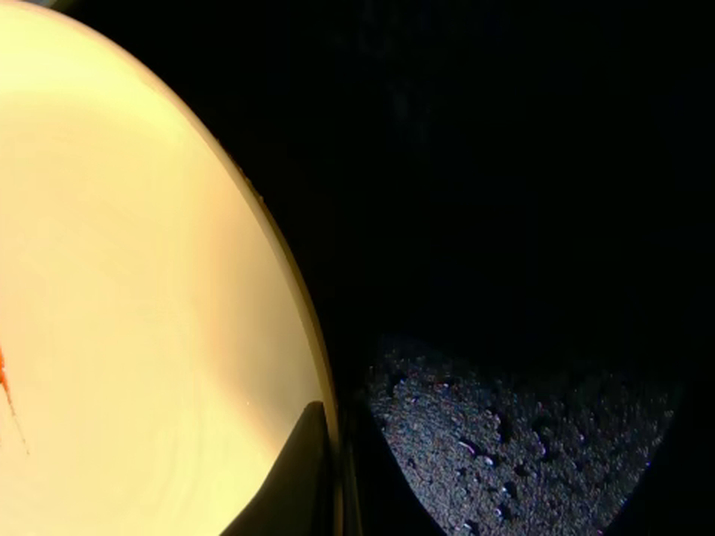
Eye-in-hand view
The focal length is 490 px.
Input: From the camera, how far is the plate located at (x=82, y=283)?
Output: ~135 millimeters
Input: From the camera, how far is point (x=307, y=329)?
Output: ~119 millimeters
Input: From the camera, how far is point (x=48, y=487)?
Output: ~145 millimeters
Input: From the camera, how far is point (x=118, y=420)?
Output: ~137 millimeters
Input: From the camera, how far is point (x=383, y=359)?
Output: ~121 millimeters
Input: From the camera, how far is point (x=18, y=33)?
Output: ~122 millimeters
